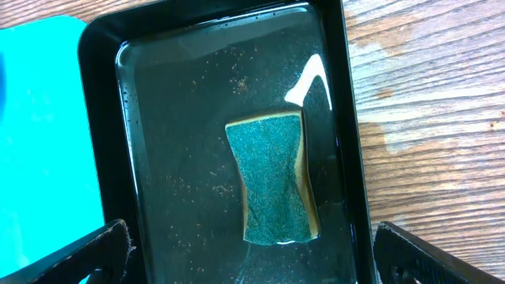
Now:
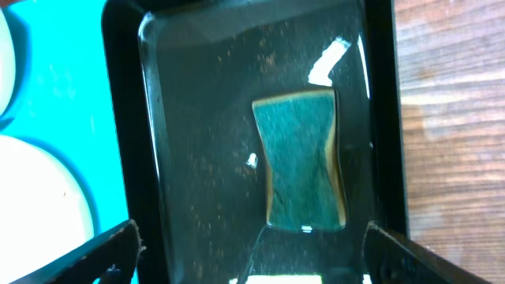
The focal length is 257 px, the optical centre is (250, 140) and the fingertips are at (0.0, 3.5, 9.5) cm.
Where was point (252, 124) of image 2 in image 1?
[226, 145]
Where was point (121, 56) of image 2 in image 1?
[98, 83]
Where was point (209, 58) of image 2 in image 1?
[184, 82]
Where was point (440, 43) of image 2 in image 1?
[395, 66]
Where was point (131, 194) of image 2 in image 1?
[109, 211]
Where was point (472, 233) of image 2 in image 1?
[434, 239]
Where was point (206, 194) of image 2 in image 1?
[185, 212]
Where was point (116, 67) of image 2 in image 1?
[93, 93]
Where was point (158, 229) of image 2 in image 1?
[139, 250]
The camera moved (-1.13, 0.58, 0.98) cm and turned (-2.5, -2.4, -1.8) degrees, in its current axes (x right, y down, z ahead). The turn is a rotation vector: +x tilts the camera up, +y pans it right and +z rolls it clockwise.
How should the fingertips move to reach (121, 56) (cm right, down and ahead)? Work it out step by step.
Match in image 1: (98, 83)
Lens distortion: small
Without the rotation = (98, 83) rotated by (2.5, 2.4, 1.8) degrees = (113, 68)
Parallax in y = 68 − 56 = 12 px
Pixels from centre = 68 − 140 = -72 px
Depth = (focal length × move down − pixels from centre × move ahead) / parallax = (257 × 0.58 − (-72) × 0.98) / 12 = (149.06 − (-70.56)) / 12 = 219.62 / 12 = 18.3 cm
Right of the camera ≈ -9.3 cm
Down from the camera ≈ -6.1 cm
Offset = (right, down, depth) − fingertips = (-9.3, -6.1, 18.3) − (0.0, 3.5, 9.5) = (-9.3, -9.6, 8.8) cm
Would closing now pinch that exact spot? no
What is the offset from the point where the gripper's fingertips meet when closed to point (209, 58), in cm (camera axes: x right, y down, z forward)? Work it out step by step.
Match in image 1: (184, 82)
Lens distortion: small
Without the rotation = (184, 82) rotated by (2.5, 2.4, 1.8) degrees = (197, 69)
Parallax in x = 197 − 209 = -12 px
Pixels from centre = 197 − 250 = -53 px
Depth = (focal length × move right − pixels from centre × move ahead) / parallax = (257 × (-1.13) − (-53) × 0.98) / (-12) = (-290.41 − (-51.94)) / (-12) = -238.47 / (-12) = 19.9 cm
Right of the camera = (x − centre x) × depth / focal length = (209 − 250) × 19.9 / 257 = -3.2 cm
Down from the camera = (y − centre y) × depth / focal length = (58 − 140) × 19.9 / 257 = -6.3 cm
Offset = (right, down, depth) − fingertips = (-3.2, -6.3, 19.9) − (0.0, 3.5, 9.5) = (-3.2, -9.8, 10.4) cm
Would closing now pinch that exact spot? no
